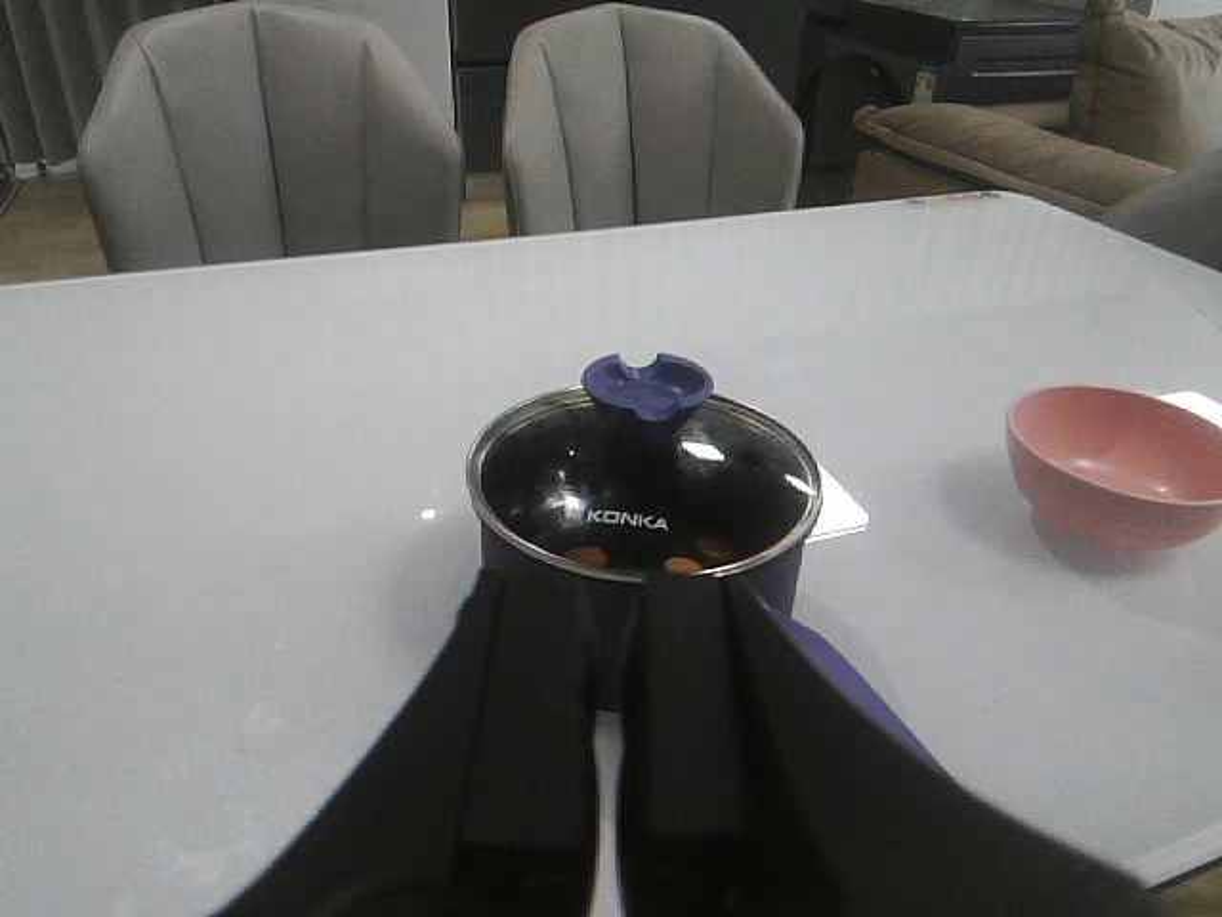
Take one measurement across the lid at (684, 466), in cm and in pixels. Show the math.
Actual span ≈ 16.8 cm
Edge pixels: (468, 474), (813, 462)
Span in pixels = √((813 − 468)² + (474 − 462)²) = 345 px
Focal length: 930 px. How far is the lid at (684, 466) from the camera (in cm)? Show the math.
Depth = focal length × actual span / span in pixels = 930 × 16.8 / 345 = 45.3 cm
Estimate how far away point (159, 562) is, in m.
0.523
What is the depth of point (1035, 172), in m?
1.608
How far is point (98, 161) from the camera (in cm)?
115.2
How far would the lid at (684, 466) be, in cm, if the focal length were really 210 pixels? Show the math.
Depth = focal length × actual span / span in pixels = 210 × 16.8 / 345 = 10.2 cm
